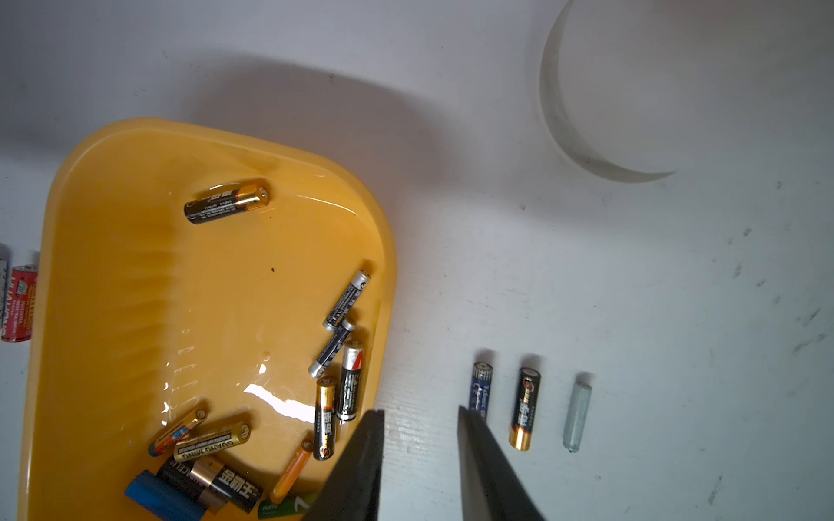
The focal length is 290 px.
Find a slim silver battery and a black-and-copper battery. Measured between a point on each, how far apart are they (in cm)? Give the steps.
Slim silver battery: pixel (580, 398), depth ≈ 19.9 cm
Black-and-copper battery: pixel (247, 198), depth ≈ 18.2 cm
Offset across the image ≈ 25.0 cm
Depth offset = 19.9 − 18.2 = 1.7 cm
Distance = √(offset across the image² + depth offset²) = √(25.0² + 1.7²) = 25.1 cm
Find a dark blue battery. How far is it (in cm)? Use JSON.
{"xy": [482, 370], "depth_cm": 19.4}
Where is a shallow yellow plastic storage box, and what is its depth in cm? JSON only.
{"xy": [180, 311], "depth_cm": 20.0}
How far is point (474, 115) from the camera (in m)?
0.19
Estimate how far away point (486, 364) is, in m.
0.20
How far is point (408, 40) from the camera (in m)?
0.19
